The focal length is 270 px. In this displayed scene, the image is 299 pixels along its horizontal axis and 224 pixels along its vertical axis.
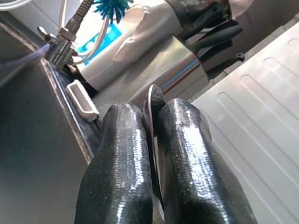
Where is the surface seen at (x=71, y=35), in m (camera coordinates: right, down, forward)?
(-0.107, -0.107, 0.350)

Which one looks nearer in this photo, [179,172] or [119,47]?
[179,172]

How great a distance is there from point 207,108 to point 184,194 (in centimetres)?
70.0

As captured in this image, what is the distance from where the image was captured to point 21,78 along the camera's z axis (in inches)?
19.24

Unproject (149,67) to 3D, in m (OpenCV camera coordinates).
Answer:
(0.000, -0.089, 0.513)

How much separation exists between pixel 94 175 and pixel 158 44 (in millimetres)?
492

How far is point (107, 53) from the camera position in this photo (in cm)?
51.8

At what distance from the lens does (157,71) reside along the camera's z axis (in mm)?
502

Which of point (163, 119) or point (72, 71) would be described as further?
point (72, 71)

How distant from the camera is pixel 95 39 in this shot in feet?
1.83

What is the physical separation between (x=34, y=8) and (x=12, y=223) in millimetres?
387

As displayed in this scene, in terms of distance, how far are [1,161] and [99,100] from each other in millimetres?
207

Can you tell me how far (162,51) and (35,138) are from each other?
0.945 feet

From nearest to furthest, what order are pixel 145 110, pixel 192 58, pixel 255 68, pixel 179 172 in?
pixel 179 172 < pixel 145 110 < pixel 192 58 < pixel 255 68

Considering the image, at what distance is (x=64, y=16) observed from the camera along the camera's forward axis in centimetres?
46.5

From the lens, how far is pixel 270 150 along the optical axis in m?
0.63

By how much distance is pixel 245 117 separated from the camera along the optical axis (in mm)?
697

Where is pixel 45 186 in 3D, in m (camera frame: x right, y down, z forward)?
(-0.157, 0.113, 0.390)

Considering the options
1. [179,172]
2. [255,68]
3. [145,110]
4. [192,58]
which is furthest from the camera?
[255,68]

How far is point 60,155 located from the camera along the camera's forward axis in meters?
0.40

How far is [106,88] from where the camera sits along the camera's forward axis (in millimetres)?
532

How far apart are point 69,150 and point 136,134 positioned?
0.35 m

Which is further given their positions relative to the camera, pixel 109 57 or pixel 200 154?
pixel 109 57
